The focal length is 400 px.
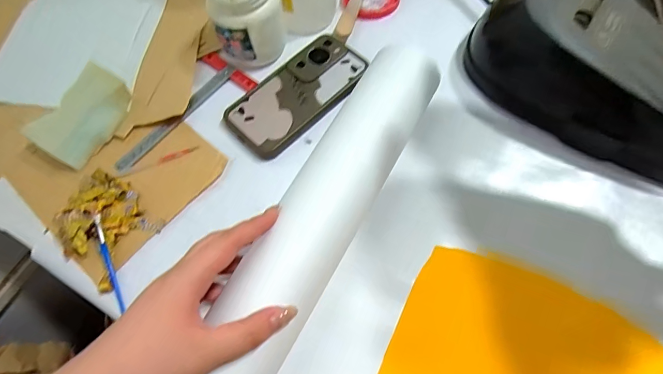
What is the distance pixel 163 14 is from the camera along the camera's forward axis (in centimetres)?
49.5

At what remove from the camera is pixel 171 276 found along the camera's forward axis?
0.274m

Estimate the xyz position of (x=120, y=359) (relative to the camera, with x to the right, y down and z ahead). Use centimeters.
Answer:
(-12.4, 10.1, 23.4)

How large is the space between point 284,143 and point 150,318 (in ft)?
0.712

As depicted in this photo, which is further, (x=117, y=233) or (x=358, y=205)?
(x=117, y=233)

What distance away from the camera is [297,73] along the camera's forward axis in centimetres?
44.3

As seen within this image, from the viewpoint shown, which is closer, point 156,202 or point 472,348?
point 472,348

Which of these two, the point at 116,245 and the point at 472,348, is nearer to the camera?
the point at 472,348

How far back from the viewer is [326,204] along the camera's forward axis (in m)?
0.321

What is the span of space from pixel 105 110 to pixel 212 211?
161 millimetres

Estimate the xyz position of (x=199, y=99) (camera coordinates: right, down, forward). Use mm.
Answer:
(-149, -99, 449)

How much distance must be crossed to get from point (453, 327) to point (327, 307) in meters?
0.108

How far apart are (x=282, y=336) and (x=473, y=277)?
0.173 meters

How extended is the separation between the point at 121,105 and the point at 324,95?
0.721 feet

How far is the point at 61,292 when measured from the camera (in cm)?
81.3

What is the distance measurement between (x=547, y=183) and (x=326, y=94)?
240mm

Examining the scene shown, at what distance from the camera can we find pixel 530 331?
0.332m

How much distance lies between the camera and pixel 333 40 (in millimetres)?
460

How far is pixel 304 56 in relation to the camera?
0.454 metres

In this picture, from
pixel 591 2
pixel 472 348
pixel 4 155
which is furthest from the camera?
pixel 4 155

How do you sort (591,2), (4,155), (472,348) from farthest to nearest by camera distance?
(4,155) → (591,2) → (472,348)

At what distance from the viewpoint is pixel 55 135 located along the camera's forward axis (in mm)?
409

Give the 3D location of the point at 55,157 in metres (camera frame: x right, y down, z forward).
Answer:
(-0.292, -0.031, 0.421)
